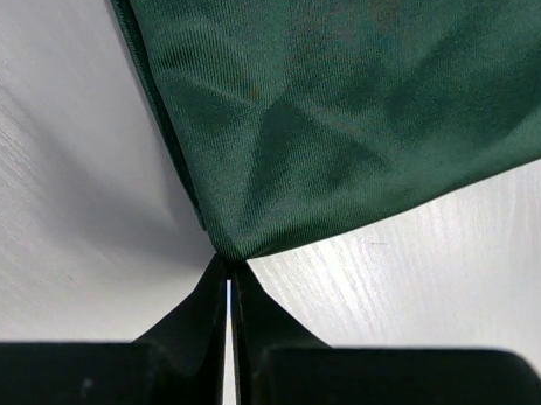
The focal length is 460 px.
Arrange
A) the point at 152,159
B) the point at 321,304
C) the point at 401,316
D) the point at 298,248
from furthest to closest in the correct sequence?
the point at 401,316
the point at 321,304
the point at 298,248
the point at 152,159

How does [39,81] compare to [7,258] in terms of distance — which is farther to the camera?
[7,258]

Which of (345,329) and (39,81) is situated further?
(345,329)

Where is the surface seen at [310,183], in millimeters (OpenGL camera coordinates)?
(12, 6, -143)

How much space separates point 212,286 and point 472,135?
0.330 ft

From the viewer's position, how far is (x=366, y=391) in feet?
0.106

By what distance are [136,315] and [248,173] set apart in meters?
0.063

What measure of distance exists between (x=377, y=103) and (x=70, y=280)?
10.6cm

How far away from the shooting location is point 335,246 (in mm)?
164

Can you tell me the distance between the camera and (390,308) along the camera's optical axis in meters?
0.196

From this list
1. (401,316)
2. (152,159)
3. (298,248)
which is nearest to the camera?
(152,159)

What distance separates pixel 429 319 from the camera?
0.211 m

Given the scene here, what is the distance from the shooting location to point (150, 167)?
0.122 meters

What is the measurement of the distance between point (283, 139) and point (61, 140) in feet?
0.196

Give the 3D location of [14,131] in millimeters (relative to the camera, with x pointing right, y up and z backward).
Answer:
(-61, 17, -105)

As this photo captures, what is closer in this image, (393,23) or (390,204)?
(393,23)

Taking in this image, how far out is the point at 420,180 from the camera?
0.517ft

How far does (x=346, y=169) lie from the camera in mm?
145

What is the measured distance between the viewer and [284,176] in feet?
0.453

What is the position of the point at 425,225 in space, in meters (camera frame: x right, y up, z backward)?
(0.057, -0.009, -0.174)

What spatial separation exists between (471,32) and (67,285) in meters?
0.140

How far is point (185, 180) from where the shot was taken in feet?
0.419
